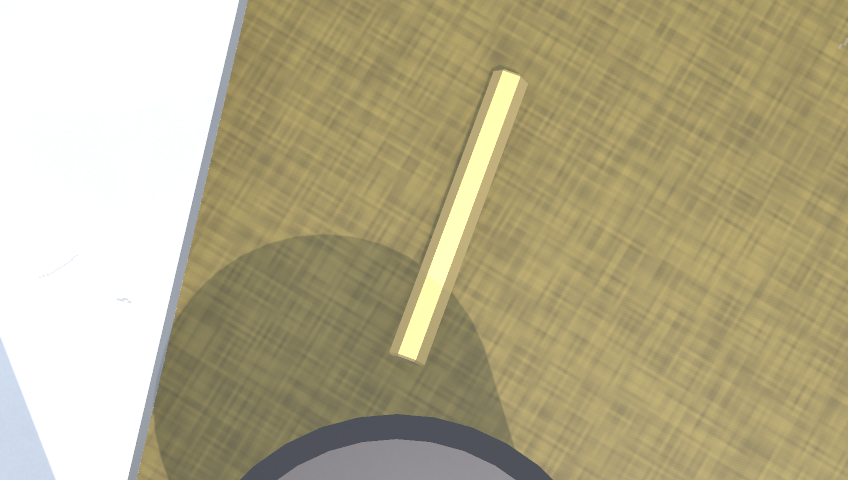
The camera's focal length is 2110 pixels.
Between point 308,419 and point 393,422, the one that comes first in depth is point 393,422.
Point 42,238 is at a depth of 16.7 in.
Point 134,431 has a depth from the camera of 16.5 in.
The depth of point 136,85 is 16.9 in.
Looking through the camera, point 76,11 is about 17.0 in away.
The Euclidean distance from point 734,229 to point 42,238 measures 5.6 in.
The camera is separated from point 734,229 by 17.3 in.
